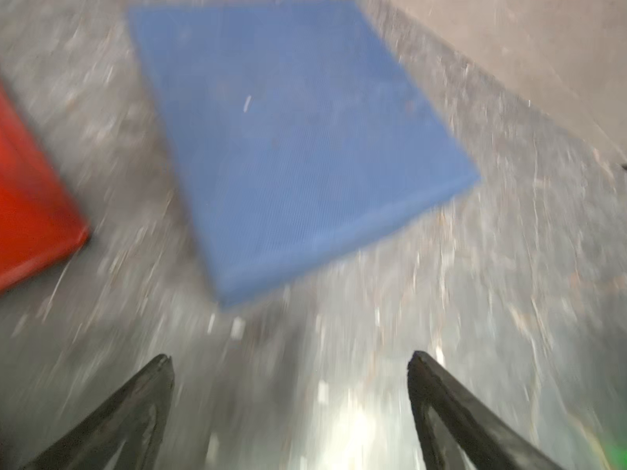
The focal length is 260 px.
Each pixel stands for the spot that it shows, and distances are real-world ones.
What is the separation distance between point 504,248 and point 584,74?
0.862ft

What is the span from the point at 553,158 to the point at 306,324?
31.3 cm

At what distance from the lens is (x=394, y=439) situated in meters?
0.15

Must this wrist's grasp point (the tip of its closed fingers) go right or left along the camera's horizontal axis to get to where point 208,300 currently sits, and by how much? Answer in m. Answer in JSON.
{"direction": "left", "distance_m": 0.050}

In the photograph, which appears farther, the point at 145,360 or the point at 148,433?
the point at 145,360

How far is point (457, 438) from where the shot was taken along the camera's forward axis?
68mm

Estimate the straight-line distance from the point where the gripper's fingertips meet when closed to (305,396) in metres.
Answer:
0.06

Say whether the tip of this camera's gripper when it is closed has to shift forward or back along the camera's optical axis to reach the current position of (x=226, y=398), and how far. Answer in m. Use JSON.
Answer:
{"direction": "forward", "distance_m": 0.036}

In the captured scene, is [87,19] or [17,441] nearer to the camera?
[17,441]

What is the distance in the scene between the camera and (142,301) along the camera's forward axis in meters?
0.13

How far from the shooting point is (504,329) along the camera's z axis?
196 millimetres

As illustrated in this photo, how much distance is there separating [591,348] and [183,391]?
27.9 cm

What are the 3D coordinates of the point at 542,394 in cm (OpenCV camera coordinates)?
(14.6, 9.6, 18.7)

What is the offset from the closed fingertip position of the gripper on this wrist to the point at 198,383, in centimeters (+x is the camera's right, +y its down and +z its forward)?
(-4.9, 2.3, 3.4)

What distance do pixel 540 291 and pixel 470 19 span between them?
31.5 cm

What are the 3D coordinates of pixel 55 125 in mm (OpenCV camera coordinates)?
(-166, -65, 151)

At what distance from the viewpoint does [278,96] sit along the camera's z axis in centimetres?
14.9

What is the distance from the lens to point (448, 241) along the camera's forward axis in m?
0.21

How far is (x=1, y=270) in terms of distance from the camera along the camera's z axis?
0.10m

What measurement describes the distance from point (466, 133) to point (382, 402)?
0.24 metres

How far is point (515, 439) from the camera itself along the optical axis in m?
0.06

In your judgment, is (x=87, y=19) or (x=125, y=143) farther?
(x=87, y=19)

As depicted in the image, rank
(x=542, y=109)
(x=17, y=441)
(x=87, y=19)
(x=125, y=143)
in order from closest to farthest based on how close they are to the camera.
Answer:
(x=17, y=441)
(x=125, y=143)
(x=87, y=19)
(x=542, y=109)

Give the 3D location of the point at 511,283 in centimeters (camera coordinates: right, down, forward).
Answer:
(14.8, 3.4, 21.4)

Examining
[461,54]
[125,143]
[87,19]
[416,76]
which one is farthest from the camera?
[461,54]

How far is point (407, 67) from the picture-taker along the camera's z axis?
28.3cm

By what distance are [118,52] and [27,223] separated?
0.16 meters
